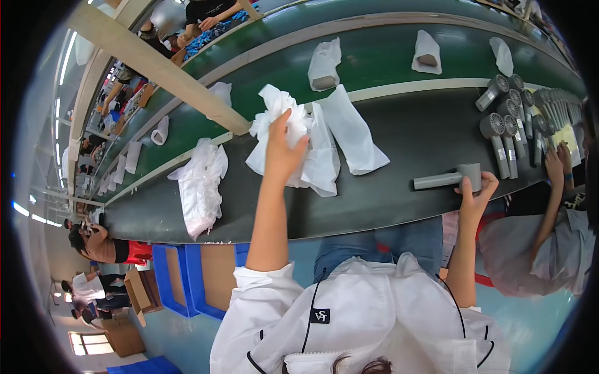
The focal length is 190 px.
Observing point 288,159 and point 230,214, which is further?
point 230,214

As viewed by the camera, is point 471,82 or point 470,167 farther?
point 471,82

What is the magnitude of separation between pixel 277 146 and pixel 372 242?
1.409 ft

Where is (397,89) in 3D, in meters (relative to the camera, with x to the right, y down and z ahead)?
(0.220, -0.238, 0.393)

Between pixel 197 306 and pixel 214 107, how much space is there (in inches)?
49.24

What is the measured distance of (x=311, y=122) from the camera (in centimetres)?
41.7

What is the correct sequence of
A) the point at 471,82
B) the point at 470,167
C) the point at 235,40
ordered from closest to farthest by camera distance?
the point at 470,167, the point at 471,82, the point at 235,40

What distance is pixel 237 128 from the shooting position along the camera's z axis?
0.475 metres

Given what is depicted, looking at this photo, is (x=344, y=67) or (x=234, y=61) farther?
(x=234, y=61)

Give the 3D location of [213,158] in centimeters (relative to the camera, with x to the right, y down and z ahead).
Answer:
(-28.9, -8.2, 52.8)

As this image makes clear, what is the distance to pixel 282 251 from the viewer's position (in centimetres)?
36.5

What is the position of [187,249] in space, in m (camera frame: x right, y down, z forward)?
(-0.792, 0.416, 1.028)

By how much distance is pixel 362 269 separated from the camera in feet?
1.288

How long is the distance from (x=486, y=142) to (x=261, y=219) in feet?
1.885

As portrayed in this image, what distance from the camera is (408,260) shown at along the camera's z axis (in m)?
0.399

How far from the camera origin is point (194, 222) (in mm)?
496

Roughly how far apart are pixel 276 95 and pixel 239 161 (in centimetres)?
22.3

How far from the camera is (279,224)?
0.363 m

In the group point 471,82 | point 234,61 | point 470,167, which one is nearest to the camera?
point 470,167

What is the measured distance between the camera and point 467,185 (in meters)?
0.272

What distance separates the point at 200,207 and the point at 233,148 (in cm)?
19.7

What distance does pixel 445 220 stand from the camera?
0.866m

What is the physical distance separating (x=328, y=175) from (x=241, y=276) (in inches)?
10.38
